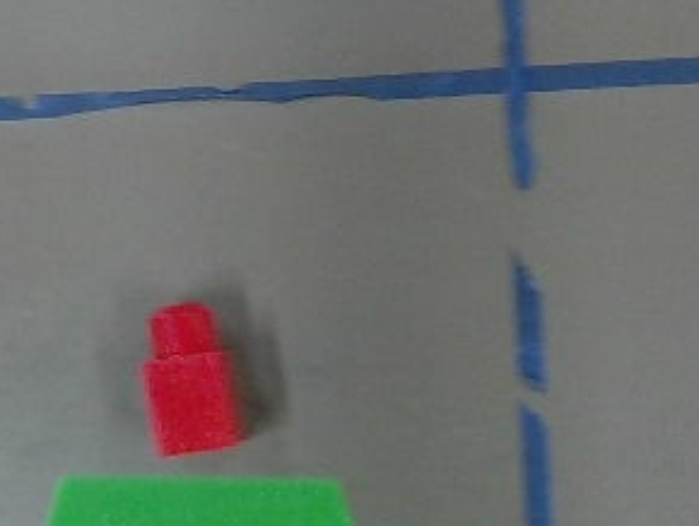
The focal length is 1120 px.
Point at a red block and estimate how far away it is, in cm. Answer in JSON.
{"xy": [191, 394], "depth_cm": 42.2}
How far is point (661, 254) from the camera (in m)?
0.42
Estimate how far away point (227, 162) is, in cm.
45.2
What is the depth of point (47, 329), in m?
0.47
